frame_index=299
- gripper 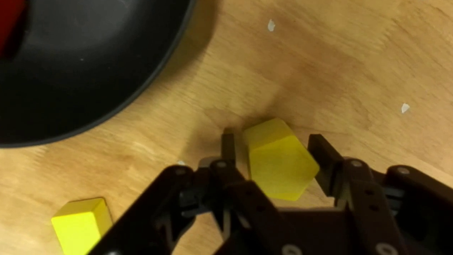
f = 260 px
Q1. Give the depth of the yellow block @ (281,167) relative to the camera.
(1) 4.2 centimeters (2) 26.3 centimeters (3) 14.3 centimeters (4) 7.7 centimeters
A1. 3

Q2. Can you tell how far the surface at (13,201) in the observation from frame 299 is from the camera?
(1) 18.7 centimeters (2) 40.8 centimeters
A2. 1

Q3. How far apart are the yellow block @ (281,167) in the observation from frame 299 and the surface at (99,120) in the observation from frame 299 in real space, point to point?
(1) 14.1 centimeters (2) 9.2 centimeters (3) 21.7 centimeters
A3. 2

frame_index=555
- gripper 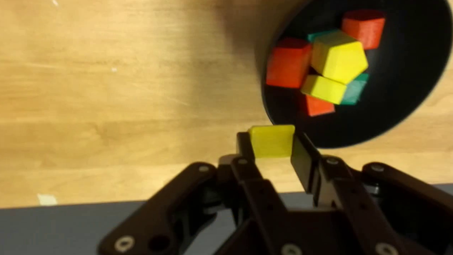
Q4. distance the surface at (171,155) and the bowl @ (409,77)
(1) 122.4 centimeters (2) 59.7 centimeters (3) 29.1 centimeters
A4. 3

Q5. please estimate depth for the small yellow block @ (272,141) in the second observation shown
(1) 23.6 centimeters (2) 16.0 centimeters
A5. 2

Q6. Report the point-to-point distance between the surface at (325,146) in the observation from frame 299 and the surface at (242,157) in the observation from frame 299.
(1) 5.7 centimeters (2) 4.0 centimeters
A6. 1

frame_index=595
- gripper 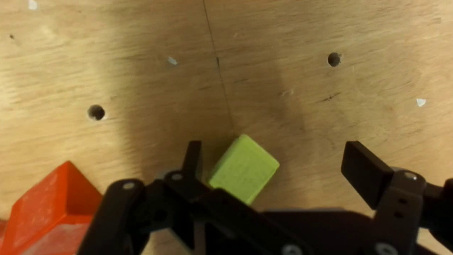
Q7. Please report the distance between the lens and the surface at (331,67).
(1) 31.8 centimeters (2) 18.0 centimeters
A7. 2

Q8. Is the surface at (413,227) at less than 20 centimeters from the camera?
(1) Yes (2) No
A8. 1

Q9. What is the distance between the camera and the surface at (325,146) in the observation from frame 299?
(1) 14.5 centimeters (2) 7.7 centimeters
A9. 1

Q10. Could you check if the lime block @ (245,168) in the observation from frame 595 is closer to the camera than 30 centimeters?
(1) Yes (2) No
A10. 1

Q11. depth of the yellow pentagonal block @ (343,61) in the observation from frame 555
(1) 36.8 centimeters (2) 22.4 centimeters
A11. 2

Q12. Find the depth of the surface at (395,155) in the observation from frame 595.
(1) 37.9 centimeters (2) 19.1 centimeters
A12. 2

